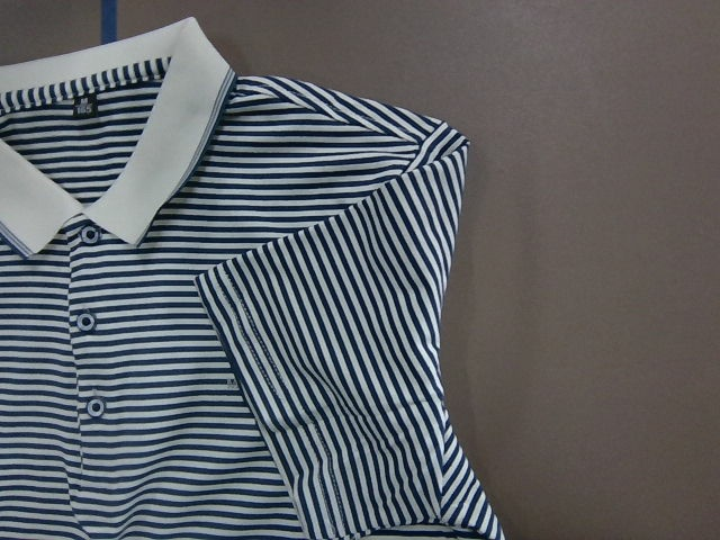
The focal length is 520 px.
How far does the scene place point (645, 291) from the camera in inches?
10.69

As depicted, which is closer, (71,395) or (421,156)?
(421,156)

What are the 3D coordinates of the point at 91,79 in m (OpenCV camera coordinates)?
(-0.156, -0.109, 0.300)

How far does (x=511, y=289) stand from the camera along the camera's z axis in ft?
0.918

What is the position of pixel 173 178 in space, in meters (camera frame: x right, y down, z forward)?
(-0.105, -0.050, 0.291)

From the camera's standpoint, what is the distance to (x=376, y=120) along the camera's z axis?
28.5 centimetres

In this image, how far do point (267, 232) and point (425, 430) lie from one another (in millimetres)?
137

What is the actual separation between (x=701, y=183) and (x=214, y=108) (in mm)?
263

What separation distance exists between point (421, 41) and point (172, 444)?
0.266 metres

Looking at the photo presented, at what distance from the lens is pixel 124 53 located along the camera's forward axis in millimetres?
299

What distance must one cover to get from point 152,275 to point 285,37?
0.512ft

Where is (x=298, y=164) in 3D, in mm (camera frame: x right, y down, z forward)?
(-35, -58, 292)

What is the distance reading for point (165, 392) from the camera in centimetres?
29.2

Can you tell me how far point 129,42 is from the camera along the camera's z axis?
0.987ft

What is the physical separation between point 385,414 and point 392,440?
0.015 metres

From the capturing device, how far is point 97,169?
0.306 metres

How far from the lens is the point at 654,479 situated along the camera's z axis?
10.55 inches

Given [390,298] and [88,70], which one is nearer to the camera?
[390,298]

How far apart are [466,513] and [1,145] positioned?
33.3cm

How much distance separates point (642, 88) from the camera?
0.901 feet

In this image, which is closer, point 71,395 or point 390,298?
point 390,298
